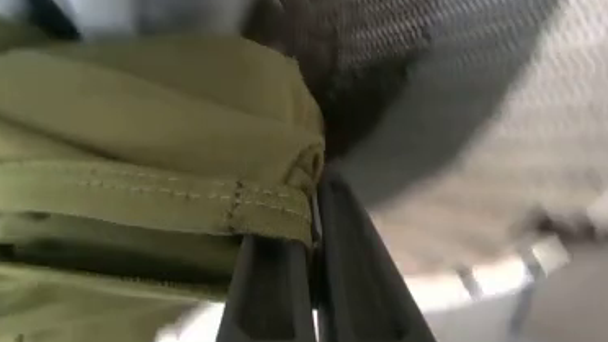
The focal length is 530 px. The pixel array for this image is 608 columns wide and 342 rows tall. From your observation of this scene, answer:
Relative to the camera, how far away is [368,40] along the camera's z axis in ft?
2.175

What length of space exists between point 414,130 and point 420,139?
0.023 metres

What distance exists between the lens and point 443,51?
1.930 ft

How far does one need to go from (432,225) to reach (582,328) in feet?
2.413

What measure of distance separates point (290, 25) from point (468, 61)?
241 mm

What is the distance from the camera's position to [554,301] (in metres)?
0.977

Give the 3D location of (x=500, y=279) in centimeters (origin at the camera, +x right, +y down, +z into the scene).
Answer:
(10.0, 5.5, 27.8)

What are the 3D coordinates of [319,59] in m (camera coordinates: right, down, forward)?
(0.018, -0.143, 0.689)

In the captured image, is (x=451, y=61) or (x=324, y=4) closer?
(x=451, y=61)

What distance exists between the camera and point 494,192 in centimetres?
37.6

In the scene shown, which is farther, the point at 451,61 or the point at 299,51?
the point at 299,51

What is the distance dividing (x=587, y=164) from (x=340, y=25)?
399 millimetres

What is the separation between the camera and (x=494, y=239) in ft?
1.039

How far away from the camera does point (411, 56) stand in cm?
63.0

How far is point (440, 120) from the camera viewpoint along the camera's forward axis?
512 millimetres

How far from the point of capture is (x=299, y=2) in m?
0.683

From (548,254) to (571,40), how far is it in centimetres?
25.1

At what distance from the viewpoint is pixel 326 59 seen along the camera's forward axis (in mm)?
689

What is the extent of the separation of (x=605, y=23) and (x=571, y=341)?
0.684 meters

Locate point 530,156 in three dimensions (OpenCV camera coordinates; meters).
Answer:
(0.160, -0.010, 0.391)
